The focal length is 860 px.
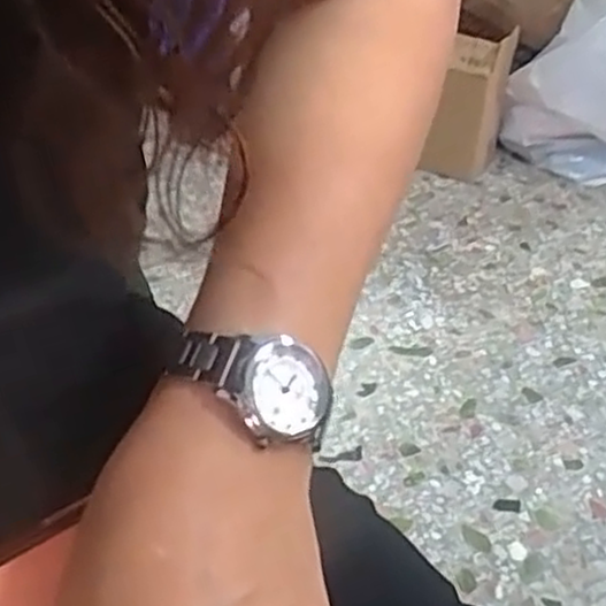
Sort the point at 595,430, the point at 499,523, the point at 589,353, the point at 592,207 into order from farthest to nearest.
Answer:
1. the point at 592,207
2. the point at 589,353
3. the point at 595,430
4. the point at 499,523

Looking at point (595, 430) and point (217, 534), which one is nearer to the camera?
point (217, 534)

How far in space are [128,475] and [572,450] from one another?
1.07 meters

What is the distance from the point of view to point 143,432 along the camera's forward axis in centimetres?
25.2

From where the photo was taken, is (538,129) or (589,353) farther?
(538,129)

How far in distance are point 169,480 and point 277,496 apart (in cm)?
3.5

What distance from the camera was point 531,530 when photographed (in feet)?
3.57

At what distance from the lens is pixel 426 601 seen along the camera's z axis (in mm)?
408

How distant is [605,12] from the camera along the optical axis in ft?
5.34

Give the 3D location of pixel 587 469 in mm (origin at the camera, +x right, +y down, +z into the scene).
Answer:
(402, 236, 1182)

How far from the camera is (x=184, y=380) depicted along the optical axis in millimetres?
254

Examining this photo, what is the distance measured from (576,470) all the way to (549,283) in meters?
0.46

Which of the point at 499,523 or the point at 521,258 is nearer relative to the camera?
the point at 499,523

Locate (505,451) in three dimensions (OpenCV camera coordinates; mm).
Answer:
(290, 213, 1206)

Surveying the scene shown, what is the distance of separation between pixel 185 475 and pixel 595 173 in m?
1.81

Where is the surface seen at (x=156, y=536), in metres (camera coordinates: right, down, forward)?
(-0.039, 0.063, 0.232)

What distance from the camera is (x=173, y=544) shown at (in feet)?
0.76

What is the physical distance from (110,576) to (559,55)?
5.581 feet

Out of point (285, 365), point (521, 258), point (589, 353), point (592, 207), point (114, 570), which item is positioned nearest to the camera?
point (114, 570)

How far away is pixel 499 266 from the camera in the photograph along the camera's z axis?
1601 millimetres

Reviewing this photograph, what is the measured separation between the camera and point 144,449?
9.76 inches

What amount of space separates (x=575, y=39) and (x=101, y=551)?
66.40 inches

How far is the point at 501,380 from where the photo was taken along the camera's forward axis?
1.35 meters
